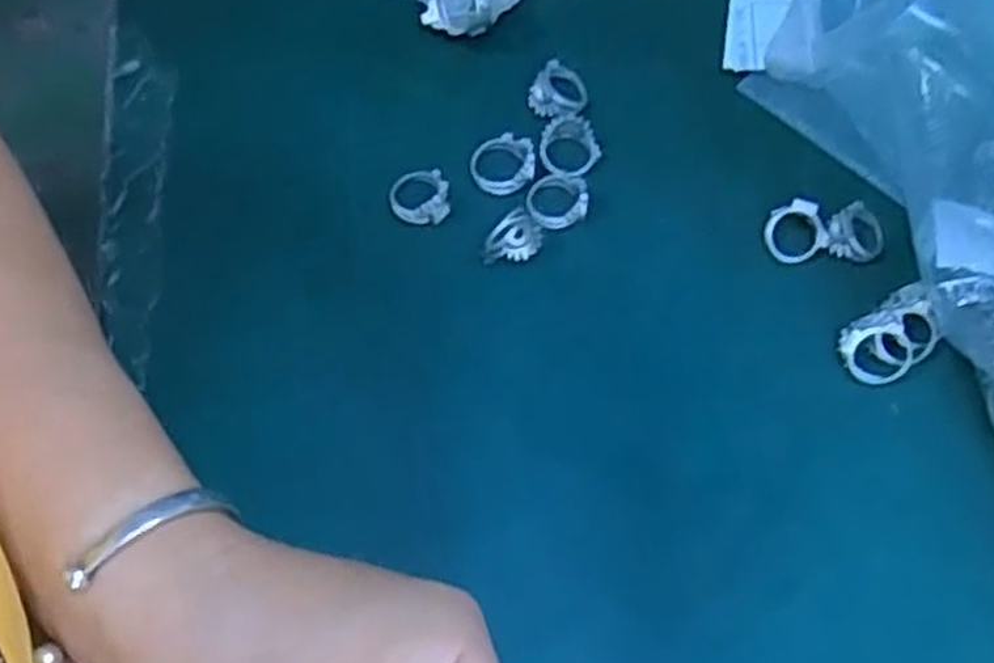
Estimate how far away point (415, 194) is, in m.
0.349
